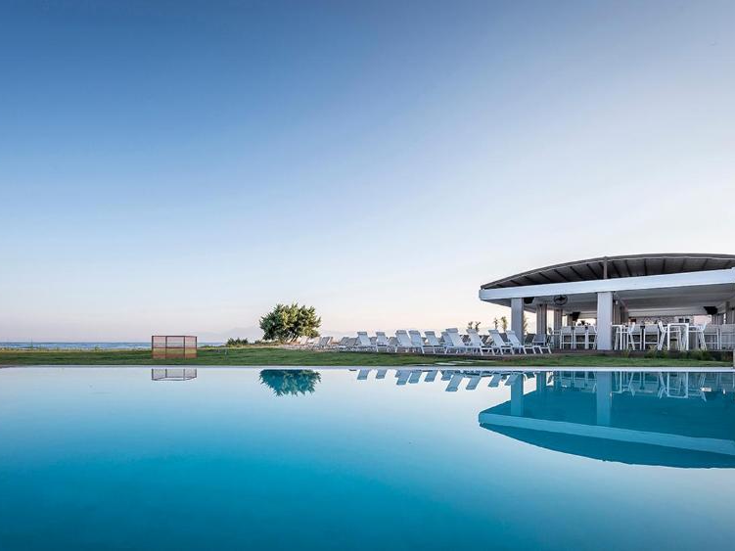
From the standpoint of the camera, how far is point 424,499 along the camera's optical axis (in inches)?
132

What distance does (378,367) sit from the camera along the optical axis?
1350 cm

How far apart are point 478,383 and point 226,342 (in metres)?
24.9

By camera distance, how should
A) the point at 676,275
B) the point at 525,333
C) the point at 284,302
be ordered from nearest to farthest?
the point at 676,275, the point at 525,333, the point at 284,302

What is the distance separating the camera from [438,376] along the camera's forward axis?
38.7 ft

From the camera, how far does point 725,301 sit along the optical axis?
24.9 meters

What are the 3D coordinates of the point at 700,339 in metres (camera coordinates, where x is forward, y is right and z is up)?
(17.05, 11.45, -2.21)

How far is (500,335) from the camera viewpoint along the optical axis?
1817cm

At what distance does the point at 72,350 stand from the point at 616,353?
72.2 ft

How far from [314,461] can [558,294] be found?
16.2m

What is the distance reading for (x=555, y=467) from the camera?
4.29 metres

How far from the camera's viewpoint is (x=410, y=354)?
17.9 meters

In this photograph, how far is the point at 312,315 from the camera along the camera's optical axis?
4200 cm

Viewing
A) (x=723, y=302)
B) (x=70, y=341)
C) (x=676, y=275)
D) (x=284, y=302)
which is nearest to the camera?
(x=676, y=275)

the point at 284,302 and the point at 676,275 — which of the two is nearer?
the point at 676,275

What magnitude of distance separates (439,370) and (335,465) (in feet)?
29.5

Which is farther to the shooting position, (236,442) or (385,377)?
(385,377)

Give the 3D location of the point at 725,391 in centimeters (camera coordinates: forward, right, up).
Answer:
(960, 692, -227)

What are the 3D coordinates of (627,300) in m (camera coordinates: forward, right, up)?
(23.32, 12.39, -1.23)

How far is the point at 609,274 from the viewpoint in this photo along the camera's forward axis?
2196 centimetres

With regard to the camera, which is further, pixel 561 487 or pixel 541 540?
pixel 561 487

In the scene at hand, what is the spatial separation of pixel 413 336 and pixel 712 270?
1025 centimetres

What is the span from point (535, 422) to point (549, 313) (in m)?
26.3
